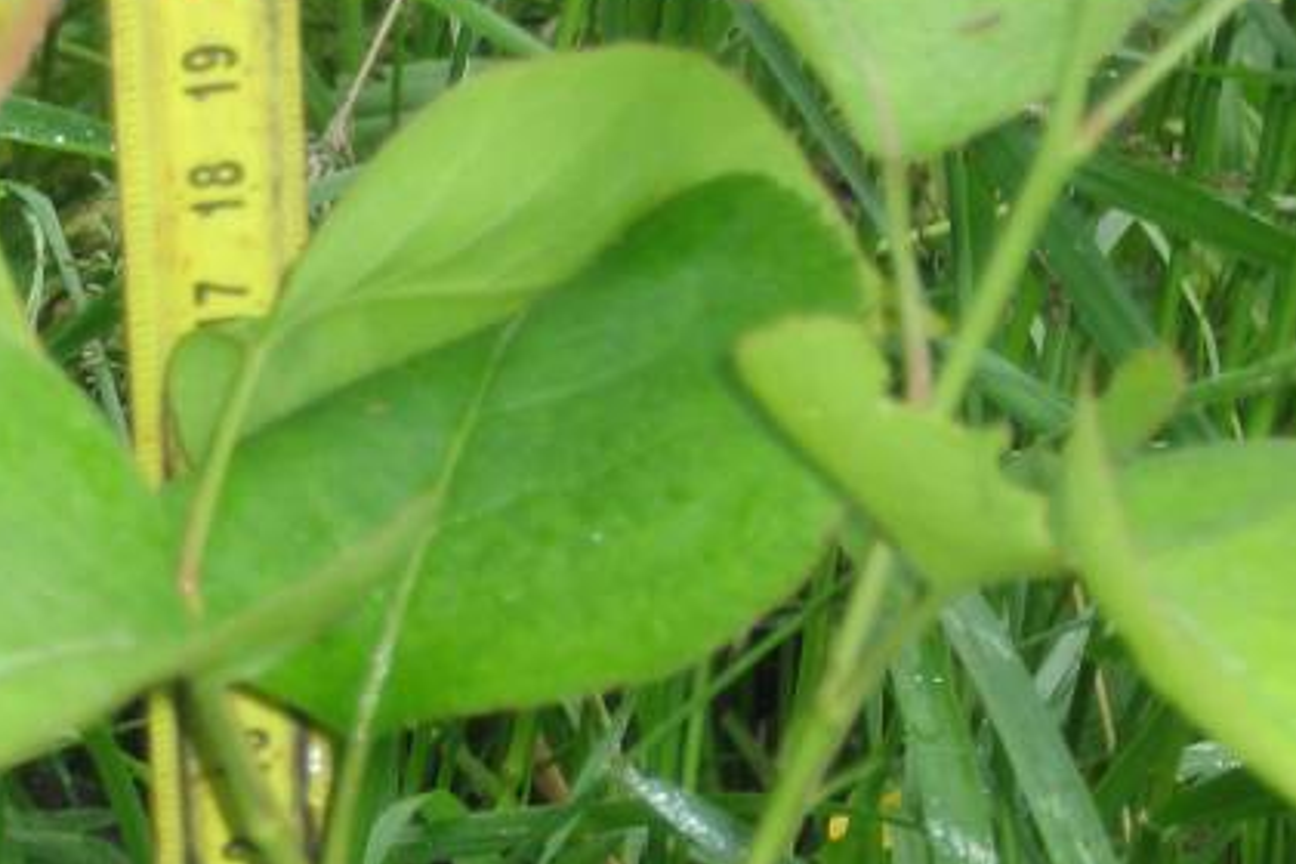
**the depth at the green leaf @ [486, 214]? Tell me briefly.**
Roughly 0.481 m.

